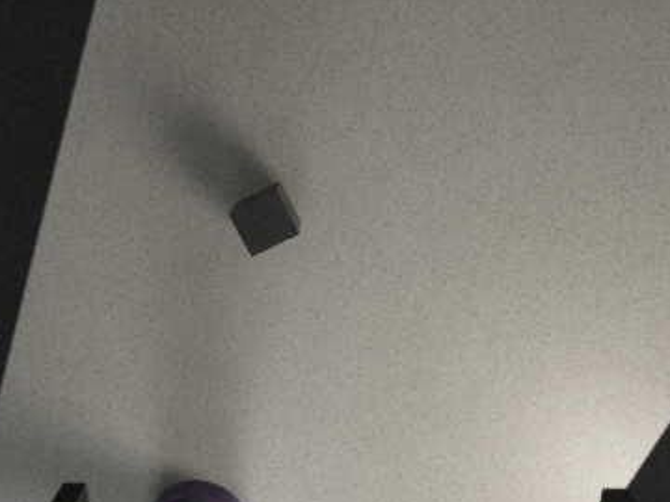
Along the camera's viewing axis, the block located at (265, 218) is 39 cm out.
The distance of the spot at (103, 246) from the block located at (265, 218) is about 14 cm.
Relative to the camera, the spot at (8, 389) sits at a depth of 47 cm.
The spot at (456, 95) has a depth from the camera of 41 cm.
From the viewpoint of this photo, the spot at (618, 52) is 41 cm away.
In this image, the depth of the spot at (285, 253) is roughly 44 cm.
